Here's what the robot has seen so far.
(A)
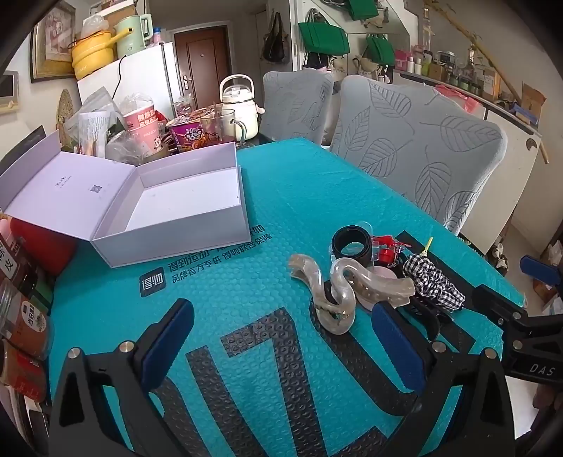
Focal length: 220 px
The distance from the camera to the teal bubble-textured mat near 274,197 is 33.5 centimeters.
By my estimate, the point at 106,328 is 18.0 centimeters from the camera.
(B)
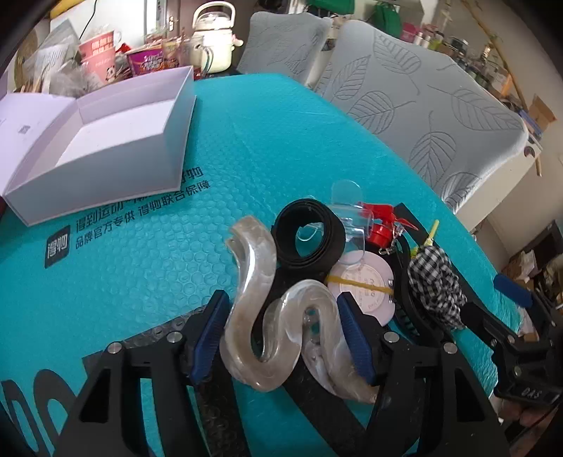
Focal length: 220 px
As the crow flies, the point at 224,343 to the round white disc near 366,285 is 9.3 centimeters.
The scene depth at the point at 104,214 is 14.3 centimeters.
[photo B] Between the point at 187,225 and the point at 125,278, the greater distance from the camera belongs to the point at 187,225.
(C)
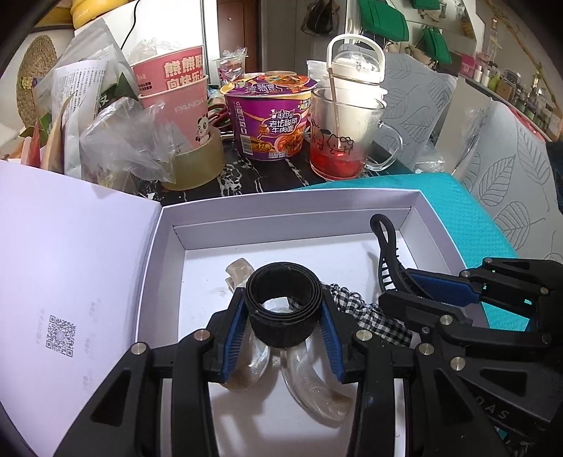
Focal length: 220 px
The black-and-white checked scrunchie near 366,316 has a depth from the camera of 13.0 centimeters.
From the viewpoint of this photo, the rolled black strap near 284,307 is 13.2 centimeters away.
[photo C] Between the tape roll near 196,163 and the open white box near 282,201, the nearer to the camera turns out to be the open white box.
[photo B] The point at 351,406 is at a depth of 9.7 centimeters.
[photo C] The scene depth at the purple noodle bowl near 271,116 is 23.1 centimeters.
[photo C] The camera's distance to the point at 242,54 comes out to 39.5 centimeters.
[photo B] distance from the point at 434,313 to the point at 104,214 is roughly 27.0 centimeters
